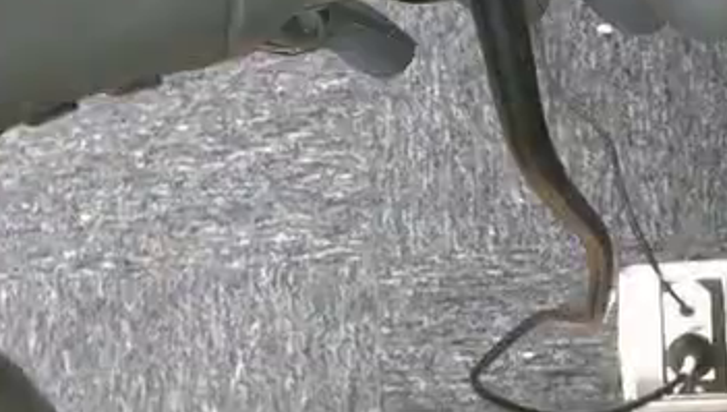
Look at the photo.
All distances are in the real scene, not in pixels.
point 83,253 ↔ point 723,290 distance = 56.3 centimeters
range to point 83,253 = 85.8 centimeters
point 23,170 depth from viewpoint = 89.8 centimeters
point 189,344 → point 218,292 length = 5.2 centimeters
